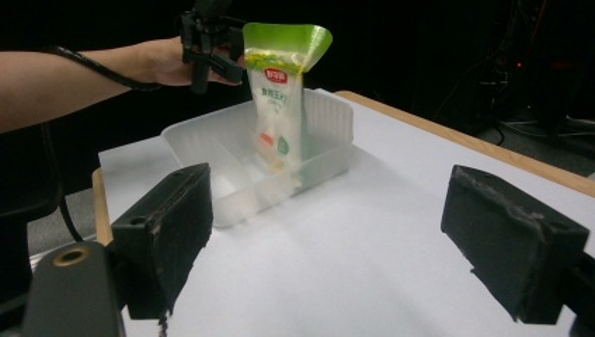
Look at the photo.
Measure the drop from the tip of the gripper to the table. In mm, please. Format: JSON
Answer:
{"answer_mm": 184}
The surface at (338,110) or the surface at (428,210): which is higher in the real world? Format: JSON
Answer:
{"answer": "surface at (338,110)"}
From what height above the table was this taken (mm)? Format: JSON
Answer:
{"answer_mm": 250}
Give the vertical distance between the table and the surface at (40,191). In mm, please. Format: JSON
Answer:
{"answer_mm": 35}
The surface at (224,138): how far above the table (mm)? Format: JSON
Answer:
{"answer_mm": 51}
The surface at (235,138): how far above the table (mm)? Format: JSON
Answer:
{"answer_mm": 45}
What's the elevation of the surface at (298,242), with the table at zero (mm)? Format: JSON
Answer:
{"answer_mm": 0}
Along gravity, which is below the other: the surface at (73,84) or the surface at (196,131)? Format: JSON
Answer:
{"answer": "surface at (196,131)"}
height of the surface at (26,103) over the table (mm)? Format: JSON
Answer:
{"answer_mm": 143}
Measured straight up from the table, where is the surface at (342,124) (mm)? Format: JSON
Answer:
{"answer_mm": 64}
